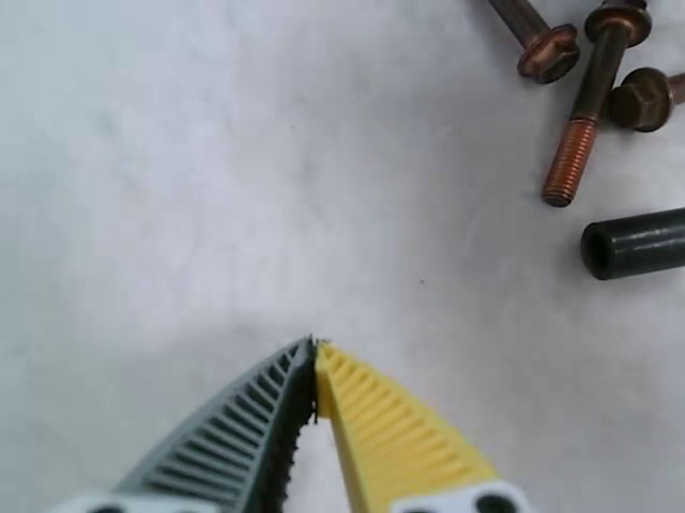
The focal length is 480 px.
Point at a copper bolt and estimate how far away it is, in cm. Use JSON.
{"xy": [643, 104], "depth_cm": 14.9}
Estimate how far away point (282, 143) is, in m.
0.17
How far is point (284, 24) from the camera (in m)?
0.18
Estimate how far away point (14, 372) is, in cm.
15.2
